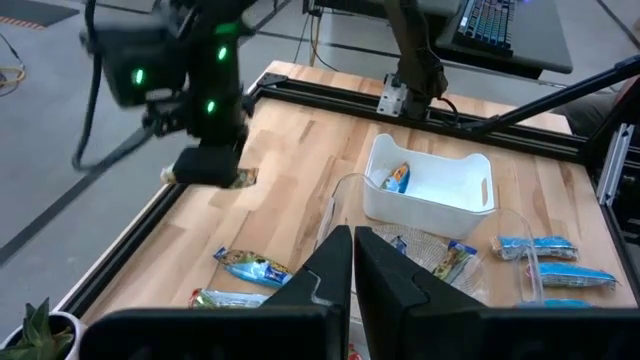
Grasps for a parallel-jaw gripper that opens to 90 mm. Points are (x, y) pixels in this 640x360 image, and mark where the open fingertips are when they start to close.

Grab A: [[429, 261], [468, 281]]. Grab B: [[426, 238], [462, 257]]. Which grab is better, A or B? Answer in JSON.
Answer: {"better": "A", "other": "finger_hits_object"}

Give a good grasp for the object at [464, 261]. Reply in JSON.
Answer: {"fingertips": [[434, 258], [468, 278]]}

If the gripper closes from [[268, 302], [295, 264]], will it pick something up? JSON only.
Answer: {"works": false, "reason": "off_balance"}

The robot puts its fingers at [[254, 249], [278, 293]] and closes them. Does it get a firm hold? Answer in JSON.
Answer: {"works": true}

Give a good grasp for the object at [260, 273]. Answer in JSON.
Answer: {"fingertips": [[230, 278], [257, 251]]}

